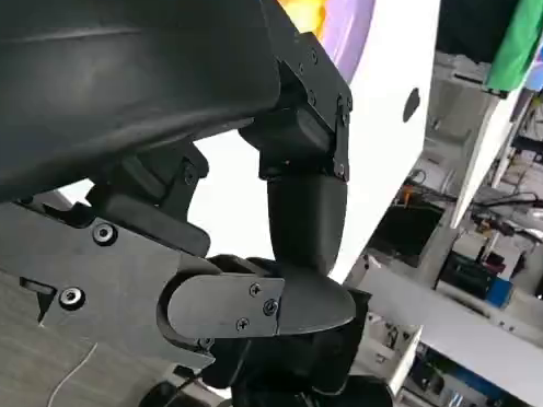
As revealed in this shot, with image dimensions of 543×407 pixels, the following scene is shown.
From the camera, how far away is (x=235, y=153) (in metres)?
0.353

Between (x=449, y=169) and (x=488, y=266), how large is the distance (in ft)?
8.830

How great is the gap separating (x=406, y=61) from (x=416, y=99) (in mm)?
125

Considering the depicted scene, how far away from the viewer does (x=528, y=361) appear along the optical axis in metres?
2.949

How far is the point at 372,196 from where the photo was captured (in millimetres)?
735

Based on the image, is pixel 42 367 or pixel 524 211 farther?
pixel 524 211

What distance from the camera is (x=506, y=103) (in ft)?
3.947

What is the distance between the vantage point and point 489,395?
13.140 feet

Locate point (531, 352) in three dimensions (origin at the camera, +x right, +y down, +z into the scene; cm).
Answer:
(186.5, 107.6, 295.9)

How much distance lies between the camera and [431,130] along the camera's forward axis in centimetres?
143.8

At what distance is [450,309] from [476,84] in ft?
8.597

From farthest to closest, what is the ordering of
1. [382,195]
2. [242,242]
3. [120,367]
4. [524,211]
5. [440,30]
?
[524,211] > [120,367] > [440,30] > [382,195] > [242,242]

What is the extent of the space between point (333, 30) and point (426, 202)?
8.733 feet

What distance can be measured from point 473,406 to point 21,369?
165.35 inches

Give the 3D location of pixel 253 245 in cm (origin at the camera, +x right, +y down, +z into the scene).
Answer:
(-1.8, 4.3, 43.9)

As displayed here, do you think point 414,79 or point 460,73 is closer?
point 414,79

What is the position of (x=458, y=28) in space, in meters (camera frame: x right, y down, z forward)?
(0.419, -0.394, 0.963)

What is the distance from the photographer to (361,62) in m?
0.487

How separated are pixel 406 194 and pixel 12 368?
7.932 ft

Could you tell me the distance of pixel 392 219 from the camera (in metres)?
2.918

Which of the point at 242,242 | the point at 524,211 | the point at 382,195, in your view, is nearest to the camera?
the point at 242,242

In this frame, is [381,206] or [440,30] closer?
[381,206]

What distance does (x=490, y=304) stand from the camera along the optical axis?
15.642ft
